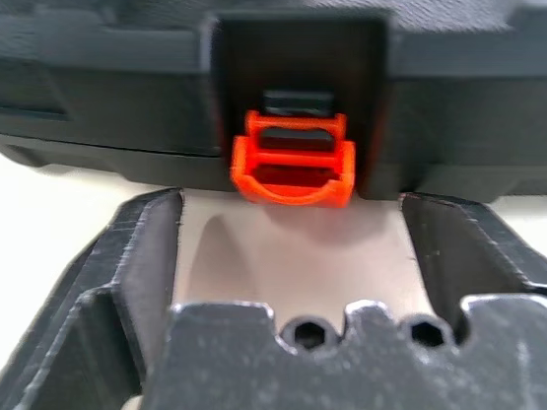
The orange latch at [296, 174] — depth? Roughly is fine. 0.10 metres
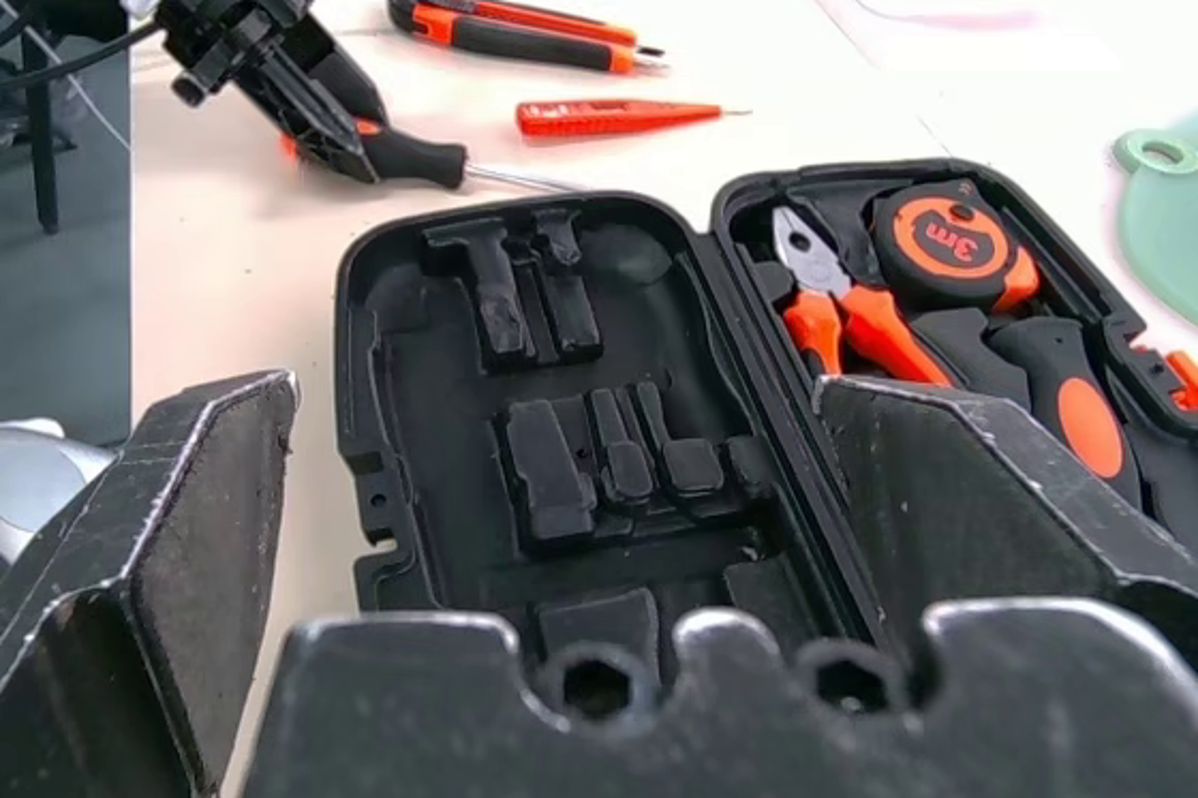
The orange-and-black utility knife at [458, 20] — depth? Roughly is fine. 0.45 metres
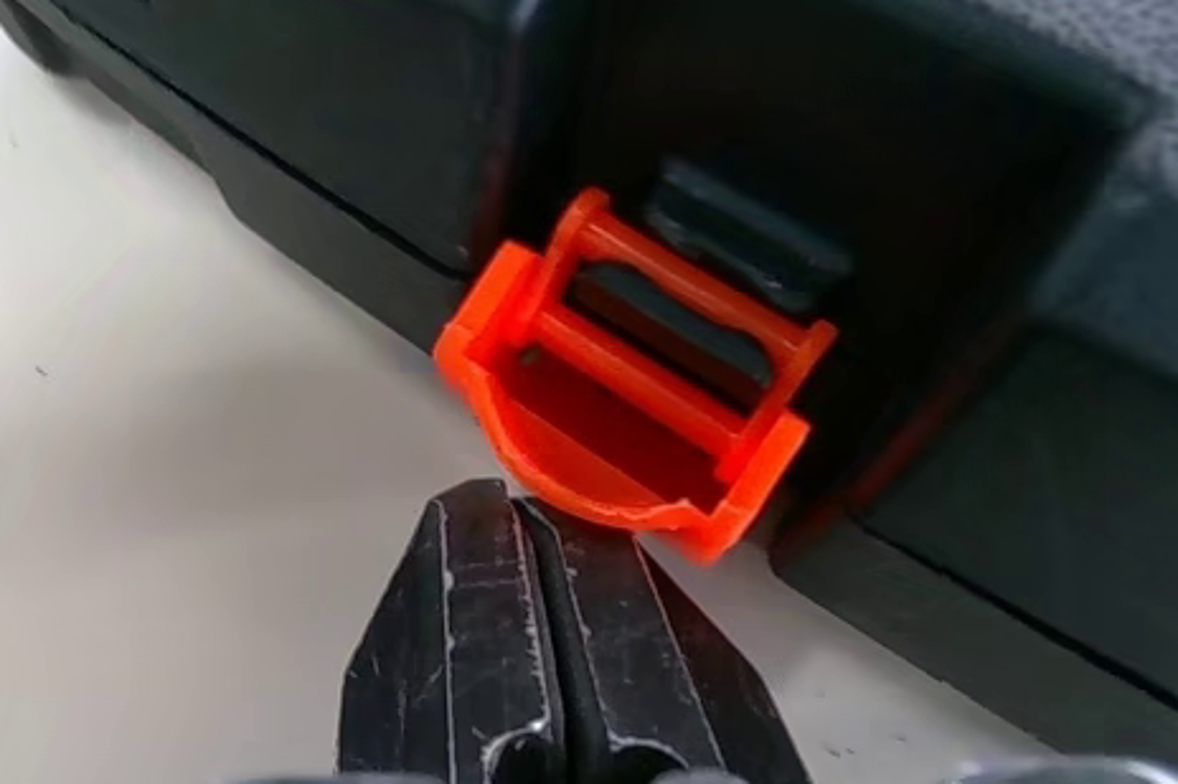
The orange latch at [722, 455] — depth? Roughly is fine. 0.08 metres
